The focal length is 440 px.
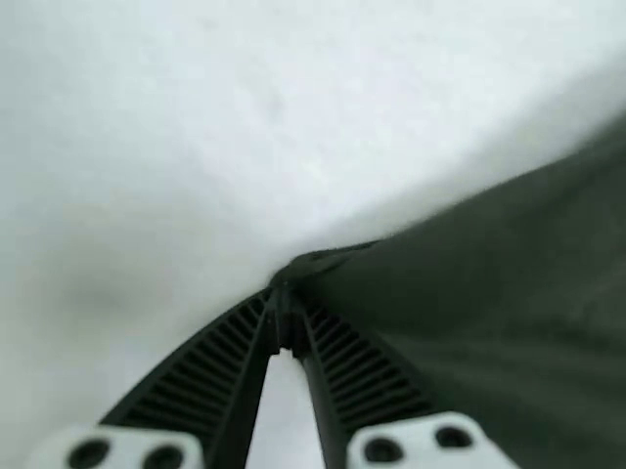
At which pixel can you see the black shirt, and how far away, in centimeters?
[469,333], 14.3 centimeters

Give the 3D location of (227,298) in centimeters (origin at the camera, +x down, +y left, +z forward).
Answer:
(2.1, 2.3, 13.4)

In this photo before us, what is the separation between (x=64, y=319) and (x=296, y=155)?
0.09 m

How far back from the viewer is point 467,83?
11.1cm

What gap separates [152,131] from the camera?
11.2 cm

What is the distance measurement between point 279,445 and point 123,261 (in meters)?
0.08

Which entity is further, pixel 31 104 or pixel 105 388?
pixel 105 388

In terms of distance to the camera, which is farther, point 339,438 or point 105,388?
point 105,388

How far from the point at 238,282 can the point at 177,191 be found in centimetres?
3.2

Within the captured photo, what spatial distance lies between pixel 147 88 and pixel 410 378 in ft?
0.29

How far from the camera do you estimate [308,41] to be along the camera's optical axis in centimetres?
10.5

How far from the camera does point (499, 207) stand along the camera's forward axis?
4.94 inches

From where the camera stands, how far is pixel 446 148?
4.64 inches

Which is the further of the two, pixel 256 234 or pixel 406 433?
pixel 256 234

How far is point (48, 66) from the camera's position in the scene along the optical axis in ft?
0.34

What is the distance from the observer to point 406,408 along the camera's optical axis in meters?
0.08

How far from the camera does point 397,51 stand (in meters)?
0.11

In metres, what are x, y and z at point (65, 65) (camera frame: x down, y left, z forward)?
(-0.038, 0.056, 0.105)
